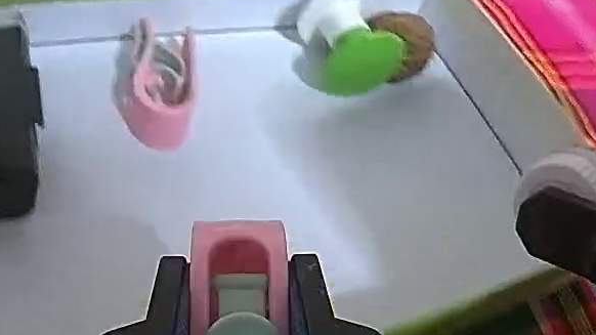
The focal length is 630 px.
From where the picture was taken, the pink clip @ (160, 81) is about 21 cm away.
